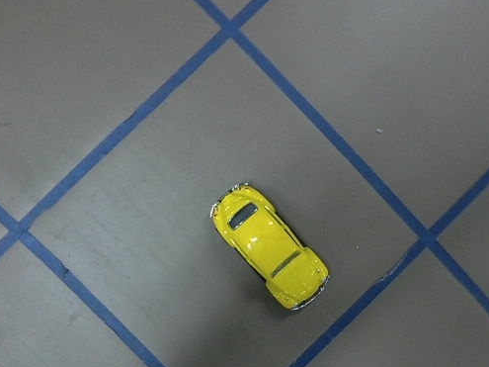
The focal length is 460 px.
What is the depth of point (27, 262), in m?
0.375
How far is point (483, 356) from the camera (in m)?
0.407
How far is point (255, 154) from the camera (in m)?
0.385
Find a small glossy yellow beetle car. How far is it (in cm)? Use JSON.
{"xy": [247, 222], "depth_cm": 35.3}
